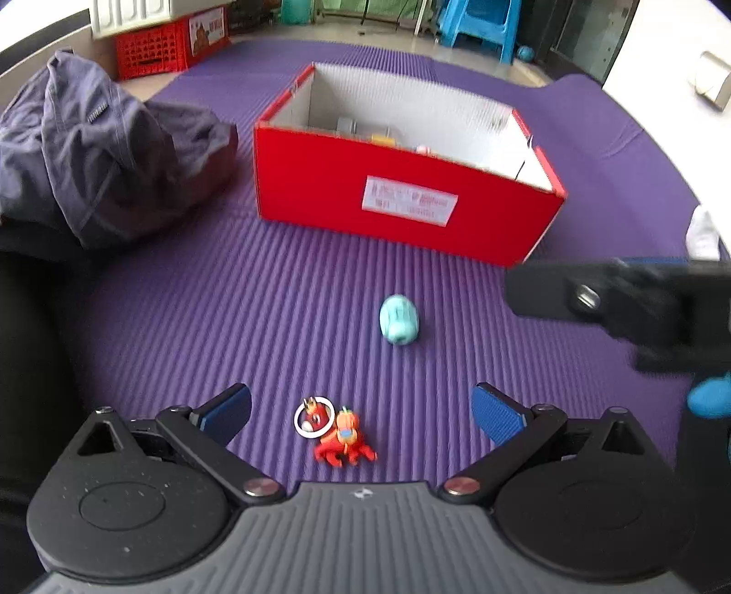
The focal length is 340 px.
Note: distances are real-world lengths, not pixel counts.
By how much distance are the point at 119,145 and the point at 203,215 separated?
127 mm

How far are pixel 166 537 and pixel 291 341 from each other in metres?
0.219

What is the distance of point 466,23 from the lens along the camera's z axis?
1027 millimetres

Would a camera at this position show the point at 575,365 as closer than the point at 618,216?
Yes

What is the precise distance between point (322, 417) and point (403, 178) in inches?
7.67

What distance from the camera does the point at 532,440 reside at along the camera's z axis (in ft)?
0.240

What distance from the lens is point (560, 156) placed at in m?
0.565

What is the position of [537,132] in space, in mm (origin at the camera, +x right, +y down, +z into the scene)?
(391, -381, 619)

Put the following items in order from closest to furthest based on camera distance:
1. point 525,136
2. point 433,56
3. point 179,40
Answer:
1. point 525,136
2. point 179,40
3. point 433,56

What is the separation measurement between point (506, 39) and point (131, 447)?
168.3 cm

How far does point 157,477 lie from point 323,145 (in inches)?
9.91

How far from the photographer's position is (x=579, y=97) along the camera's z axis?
710 mm

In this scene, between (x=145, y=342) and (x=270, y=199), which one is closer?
(x=145, y=342)

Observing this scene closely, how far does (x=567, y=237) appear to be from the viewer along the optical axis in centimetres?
39.9

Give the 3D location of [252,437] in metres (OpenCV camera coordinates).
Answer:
(-0.074, 0.091, 0.213)

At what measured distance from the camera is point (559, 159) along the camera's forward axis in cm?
55.1

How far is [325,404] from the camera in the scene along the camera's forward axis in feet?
0.735

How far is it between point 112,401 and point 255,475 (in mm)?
222

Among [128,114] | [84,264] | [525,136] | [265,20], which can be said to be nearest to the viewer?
[128,114]

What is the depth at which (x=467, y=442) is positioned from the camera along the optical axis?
0.232m

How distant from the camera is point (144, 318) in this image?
248mm

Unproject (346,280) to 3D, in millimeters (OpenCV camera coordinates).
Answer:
(-14, -20, 300)

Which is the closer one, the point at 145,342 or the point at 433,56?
the point at 145,342
